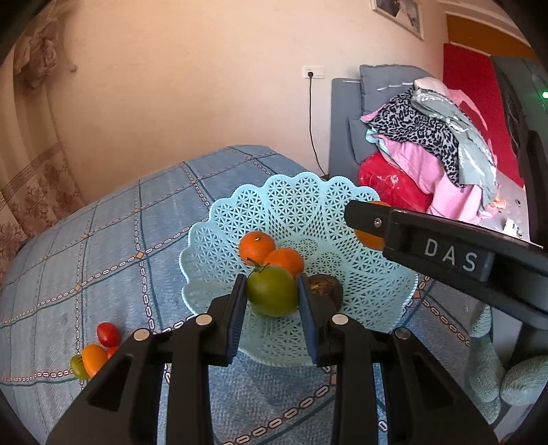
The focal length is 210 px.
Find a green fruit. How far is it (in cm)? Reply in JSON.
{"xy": [271, 288], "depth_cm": 10.6}
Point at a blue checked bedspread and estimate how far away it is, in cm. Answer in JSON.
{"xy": [107, 263], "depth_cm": 23.9}
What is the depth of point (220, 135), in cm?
107.3
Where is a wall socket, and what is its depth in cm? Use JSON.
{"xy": [318, 70], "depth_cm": 109.0}
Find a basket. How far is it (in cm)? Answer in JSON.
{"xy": [301, 211], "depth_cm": 26.1}
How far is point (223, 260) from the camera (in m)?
0.216
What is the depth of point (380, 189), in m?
1.206
